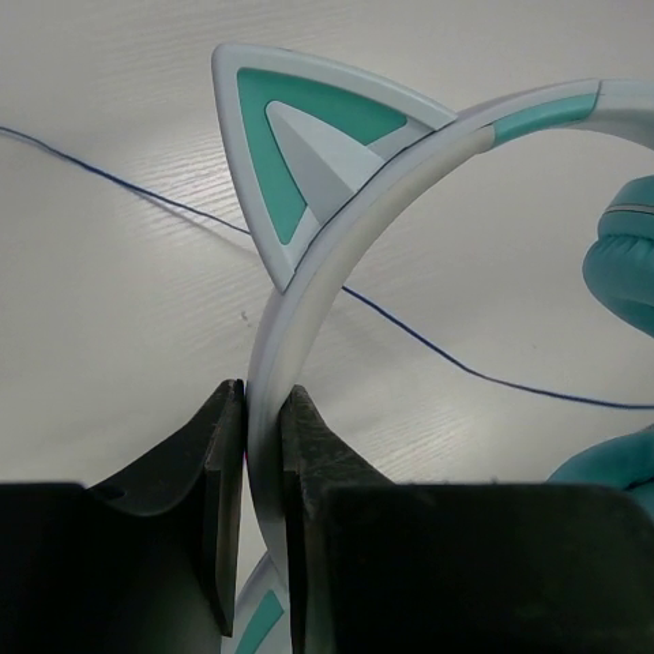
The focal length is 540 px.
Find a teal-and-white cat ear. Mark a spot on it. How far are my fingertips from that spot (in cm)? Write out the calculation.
Where the fingertips would meet: at (263, 392), depth ≈ 14.9 cm
Teal-and-white cat ear: at (312, 126), depth ≈ 11.1 cm
Ahead = object depth − fingertip depth = 11.1 − 14.9 = -3.8 cm
Right of the fingertips ≈ 1.2 cm
Down from the fingertips ≈ -6.0 cm
Straight-line distance = √(ahead² + right² + down²) = √((-3.8)² + 1.2² + (-6.0)²) = 7.2 cm
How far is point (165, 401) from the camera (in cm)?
32.5
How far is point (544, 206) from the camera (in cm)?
39.6
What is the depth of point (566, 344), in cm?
39.5
